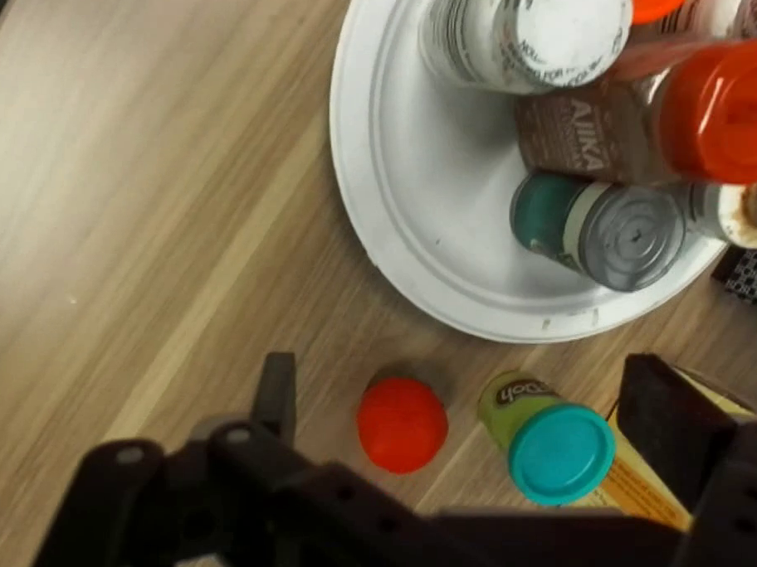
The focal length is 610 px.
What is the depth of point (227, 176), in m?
0.263
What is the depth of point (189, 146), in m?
0.256
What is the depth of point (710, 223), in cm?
23.7
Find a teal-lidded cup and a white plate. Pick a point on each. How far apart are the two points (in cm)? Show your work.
Teal-lidded cup: pixel (551, 433), depth ≈ 27.4 cm
White plate: pixel (429, 165), depth ≈ 27.7 cm
Gap across the image ≈ 13.3 cm
Depth gap = 27.7 - 27.4 = 0.3 cm
Straight-line distance = sqrt(gap across the image^2 + depth gap^2) = sqrt(13.3^2 + 0.3^2) = 13.3 cm
